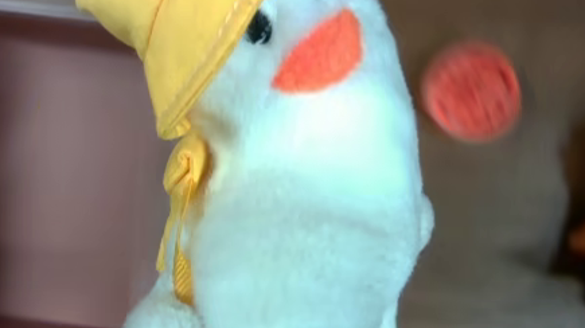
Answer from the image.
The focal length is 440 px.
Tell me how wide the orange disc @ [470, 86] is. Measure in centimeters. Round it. 5 centimeters
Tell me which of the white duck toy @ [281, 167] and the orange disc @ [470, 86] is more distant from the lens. The orange disc
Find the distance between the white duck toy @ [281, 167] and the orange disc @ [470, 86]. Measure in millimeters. 201 millimeters
